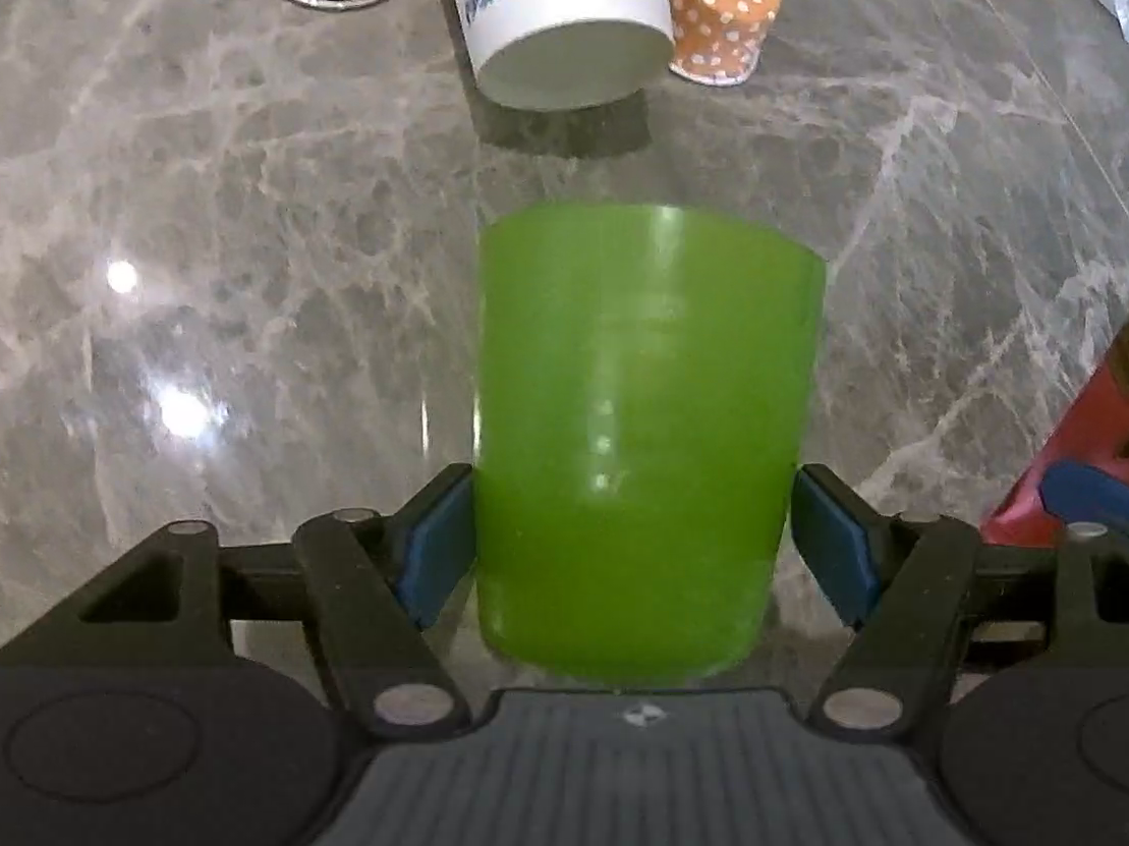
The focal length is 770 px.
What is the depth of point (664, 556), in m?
0.118
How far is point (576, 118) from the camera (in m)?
0.214
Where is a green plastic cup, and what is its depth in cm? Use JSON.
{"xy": [650, 340], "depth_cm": 11.7}
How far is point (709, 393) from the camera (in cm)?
11.9
